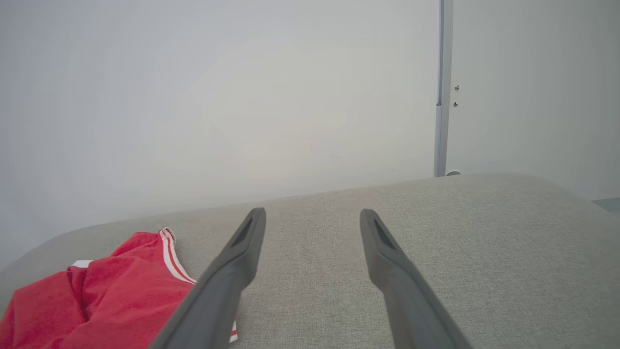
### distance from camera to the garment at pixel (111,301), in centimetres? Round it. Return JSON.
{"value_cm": 20}

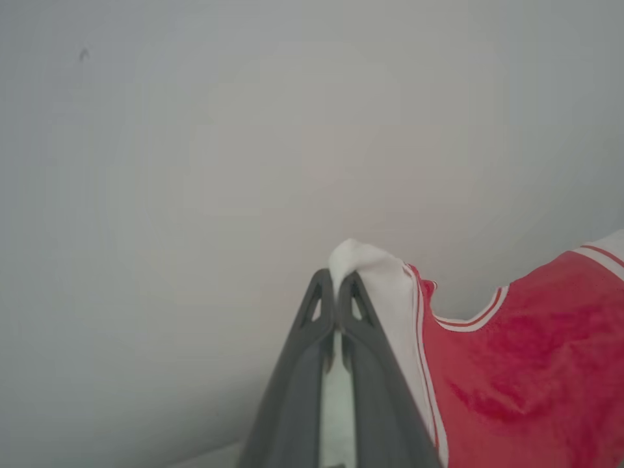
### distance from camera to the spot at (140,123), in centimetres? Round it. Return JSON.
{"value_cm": 25}

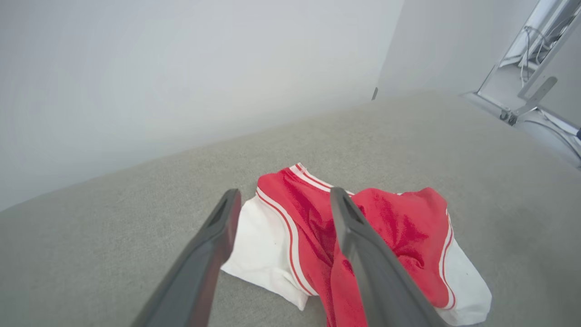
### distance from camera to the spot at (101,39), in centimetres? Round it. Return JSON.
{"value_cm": 34}

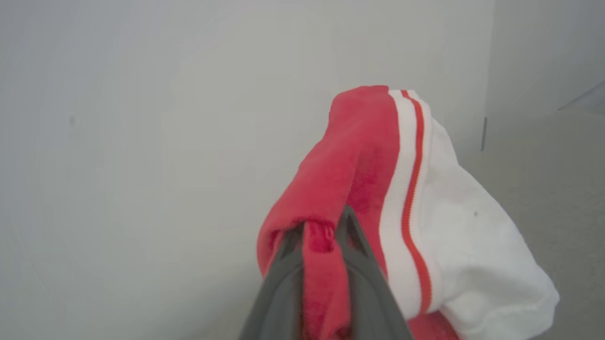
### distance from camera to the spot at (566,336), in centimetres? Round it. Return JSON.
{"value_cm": 30}

